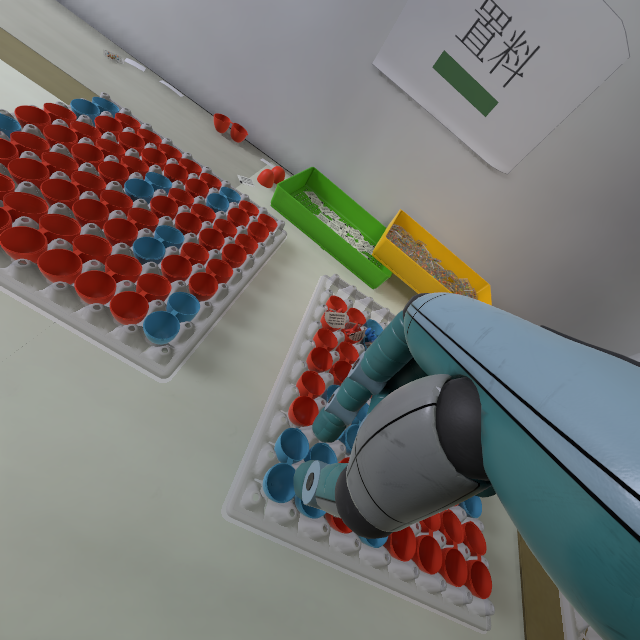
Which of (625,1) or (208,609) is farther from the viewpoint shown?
(625,1)

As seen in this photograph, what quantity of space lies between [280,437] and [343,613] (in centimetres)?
14.7

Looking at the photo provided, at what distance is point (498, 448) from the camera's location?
67 millimetres

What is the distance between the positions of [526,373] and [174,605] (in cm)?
26.8

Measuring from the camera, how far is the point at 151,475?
0.243 m

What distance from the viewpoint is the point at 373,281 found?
54.6 centimetres

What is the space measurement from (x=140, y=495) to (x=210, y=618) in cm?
9.6

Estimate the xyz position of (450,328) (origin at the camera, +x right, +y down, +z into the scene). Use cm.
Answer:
(4.2, 0.3, 10.1)

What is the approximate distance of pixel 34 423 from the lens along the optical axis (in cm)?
22.5

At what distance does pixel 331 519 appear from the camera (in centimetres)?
27.0

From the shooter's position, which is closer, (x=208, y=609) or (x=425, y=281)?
(x=208, y=609)

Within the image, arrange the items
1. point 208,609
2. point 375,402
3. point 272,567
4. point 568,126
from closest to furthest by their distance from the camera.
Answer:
point 375,402, point 208,609, point 272,567, point 568,126

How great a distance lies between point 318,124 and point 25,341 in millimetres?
556

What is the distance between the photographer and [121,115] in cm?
43.6

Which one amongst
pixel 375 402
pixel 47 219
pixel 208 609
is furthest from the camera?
pixel 47 219

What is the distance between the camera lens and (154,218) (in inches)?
14.33

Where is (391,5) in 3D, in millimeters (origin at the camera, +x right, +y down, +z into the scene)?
(105, -461, 460)

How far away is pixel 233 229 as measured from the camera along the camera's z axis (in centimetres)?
42.6

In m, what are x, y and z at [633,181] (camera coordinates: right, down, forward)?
(0.519, -0.229, 0.520)

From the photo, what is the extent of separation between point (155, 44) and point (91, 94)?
7.67 inches

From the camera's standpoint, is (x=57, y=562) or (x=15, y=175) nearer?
(x=57, y=562)

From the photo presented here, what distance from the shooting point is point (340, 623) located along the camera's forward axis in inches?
9.91

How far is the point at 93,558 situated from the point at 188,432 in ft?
0.314
